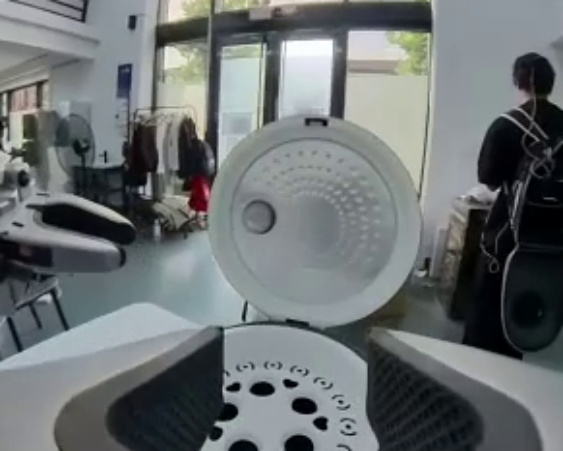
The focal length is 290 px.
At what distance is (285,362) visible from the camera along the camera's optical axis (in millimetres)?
343

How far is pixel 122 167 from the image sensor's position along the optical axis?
3.636 m

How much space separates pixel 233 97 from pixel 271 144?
3.331m

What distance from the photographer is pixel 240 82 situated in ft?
10.582

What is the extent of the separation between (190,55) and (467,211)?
361.2 centimetres

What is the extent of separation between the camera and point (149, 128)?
335.4 centimetres

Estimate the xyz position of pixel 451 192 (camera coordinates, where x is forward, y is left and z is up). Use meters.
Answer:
(2.566, -1.641, 0.288)

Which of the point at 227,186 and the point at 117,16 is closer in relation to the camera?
the point at 227,186

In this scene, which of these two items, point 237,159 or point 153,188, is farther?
point 153,188

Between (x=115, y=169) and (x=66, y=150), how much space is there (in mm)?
819

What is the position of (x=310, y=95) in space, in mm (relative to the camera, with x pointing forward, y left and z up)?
(3026, -320, 1431)

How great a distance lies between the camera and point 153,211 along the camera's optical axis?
3390 mm

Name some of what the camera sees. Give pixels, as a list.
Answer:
- tray [275, 436]

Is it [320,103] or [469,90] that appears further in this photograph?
[320,103]

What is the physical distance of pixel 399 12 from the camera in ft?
7.976

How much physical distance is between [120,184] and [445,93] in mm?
4073

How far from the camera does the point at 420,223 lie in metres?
0.322

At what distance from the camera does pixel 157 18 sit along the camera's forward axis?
3.304 m
